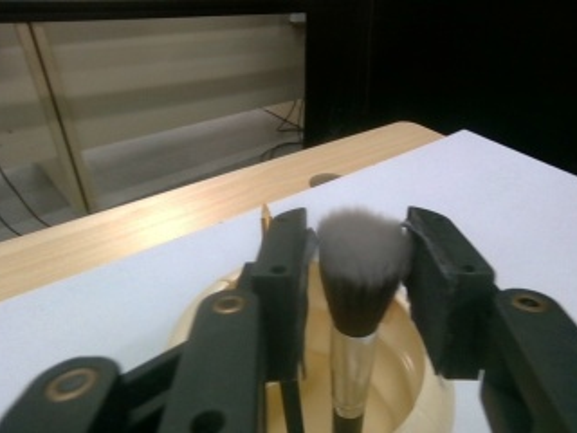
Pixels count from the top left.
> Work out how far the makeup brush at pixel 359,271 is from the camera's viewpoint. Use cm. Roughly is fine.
9 centimetres or so.
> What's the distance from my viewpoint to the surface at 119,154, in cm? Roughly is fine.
Looks like 164 centimetres.
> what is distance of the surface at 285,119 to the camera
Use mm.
It's about 2112 millimetres away.
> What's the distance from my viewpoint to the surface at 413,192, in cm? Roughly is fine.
Somewhere near 40 centimetres.
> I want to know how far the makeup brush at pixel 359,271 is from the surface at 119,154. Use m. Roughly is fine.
About 1.72 metres apart.
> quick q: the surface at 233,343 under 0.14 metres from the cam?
Yep
